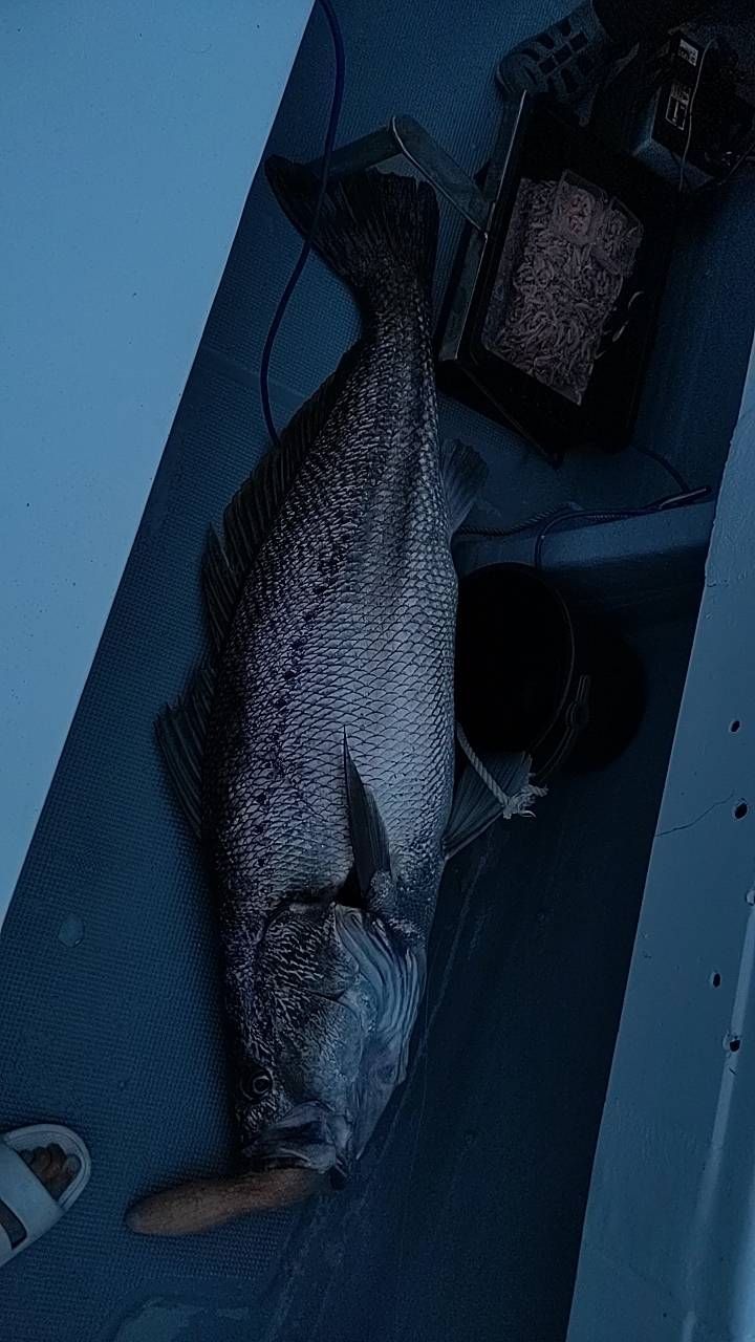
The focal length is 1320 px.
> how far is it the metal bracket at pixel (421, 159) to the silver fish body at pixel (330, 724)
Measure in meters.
A straight line from the metal bracket at pixel (421, 159) to the silver fish body at pixel (330, 724) would be 0.61 metres long.
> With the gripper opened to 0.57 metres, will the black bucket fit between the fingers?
Yes
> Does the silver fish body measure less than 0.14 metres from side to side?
No
